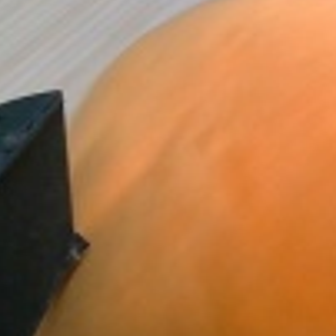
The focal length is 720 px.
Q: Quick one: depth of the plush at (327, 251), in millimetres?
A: 87
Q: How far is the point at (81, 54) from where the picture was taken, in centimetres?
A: 28.8
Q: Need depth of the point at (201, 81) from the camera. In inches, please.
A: 4.2
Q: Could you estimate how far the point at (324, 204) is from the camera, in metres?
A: 0.089
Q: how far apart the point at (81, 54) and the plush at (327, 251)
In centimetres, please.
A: 21.5
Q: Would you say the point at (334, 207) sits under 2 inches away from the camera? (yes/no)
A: no
